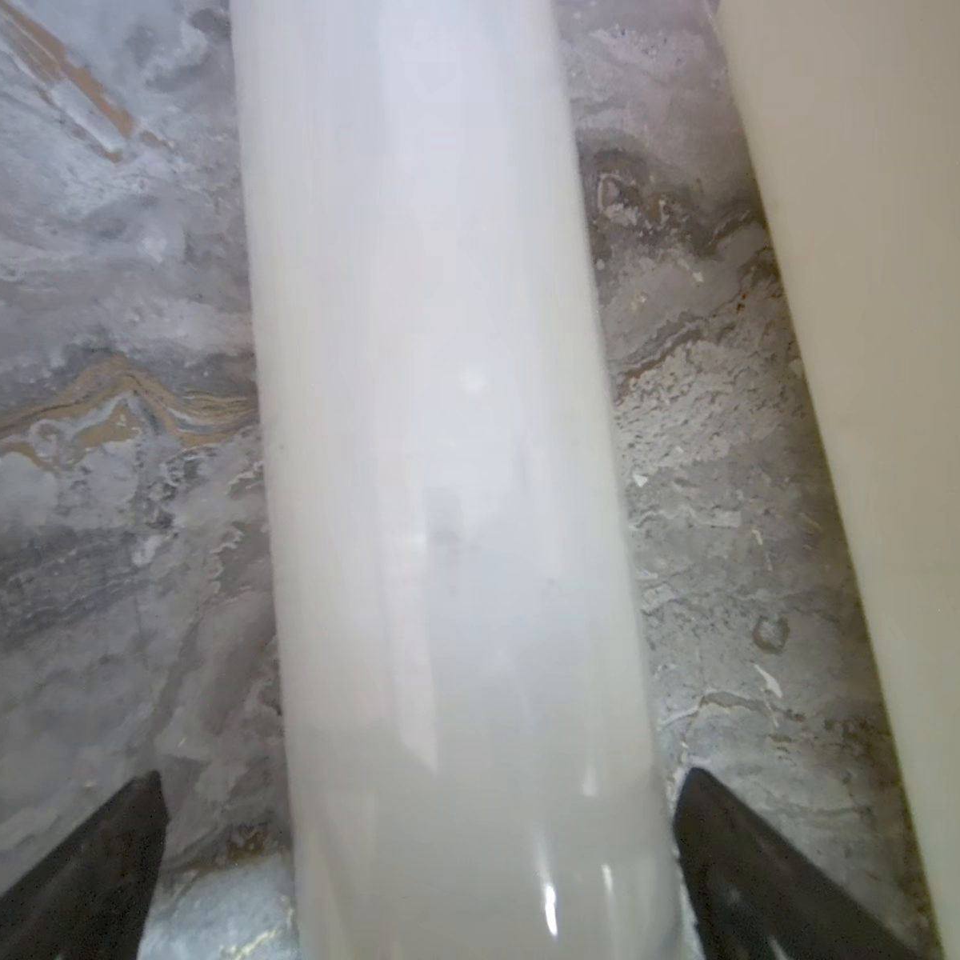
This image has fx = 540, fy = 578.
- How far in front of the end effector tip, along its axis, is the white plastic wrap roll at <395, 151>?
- 51 millimetres
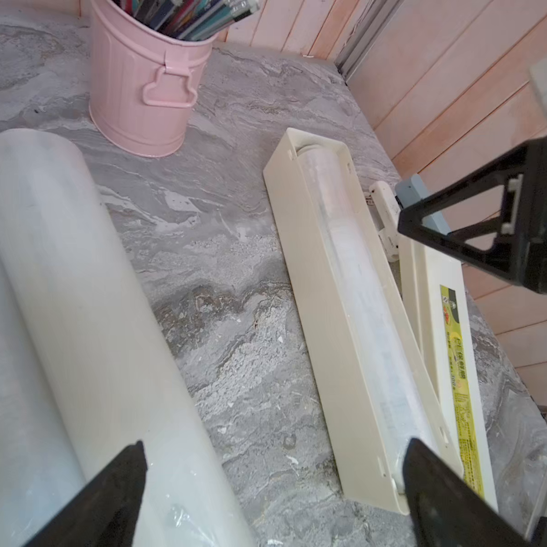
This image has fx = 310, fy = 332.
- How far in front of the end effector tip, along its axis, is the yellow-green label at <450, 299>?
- 251 millimetres
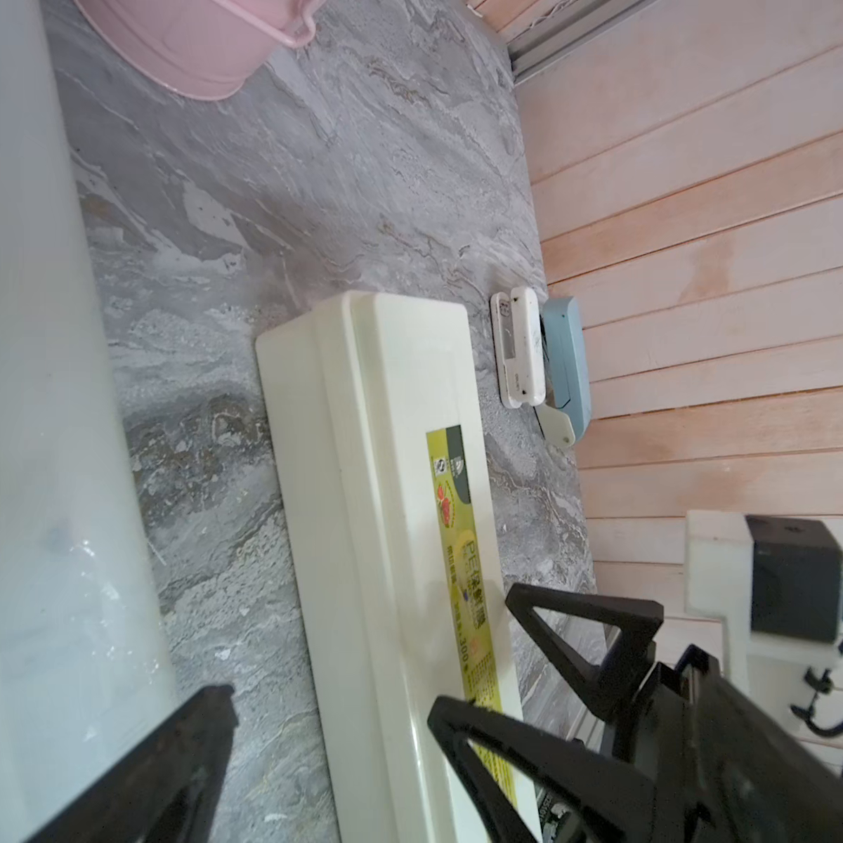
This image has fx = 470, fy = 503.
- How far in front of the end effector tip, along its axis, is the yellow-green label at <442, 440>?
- 136 millimetres
